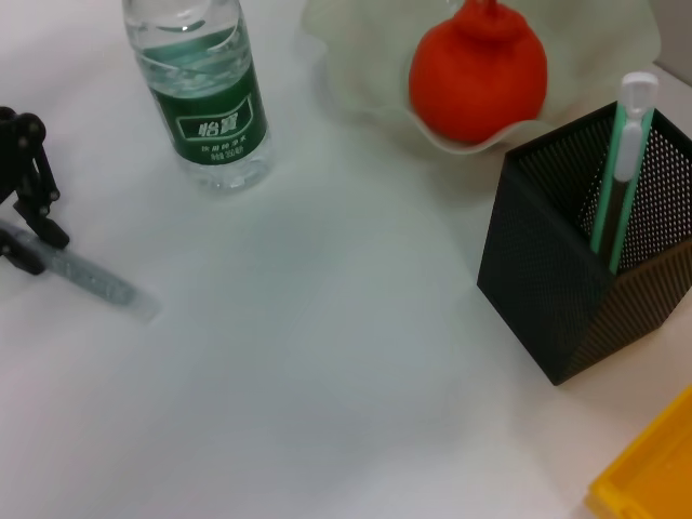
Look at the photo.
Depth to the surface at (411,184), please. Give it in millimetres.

407 millimetres.

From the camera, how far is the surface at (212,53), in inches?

12.9 inches.

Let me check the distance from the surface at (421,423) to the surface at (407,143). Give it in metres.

0.186 metres.

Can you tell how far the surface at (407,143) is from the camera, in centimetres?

42.5 centimetres.

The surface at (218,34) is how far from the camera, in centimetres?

32.4 centimetres.

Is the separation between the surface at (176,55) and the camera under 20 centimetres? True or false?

False.

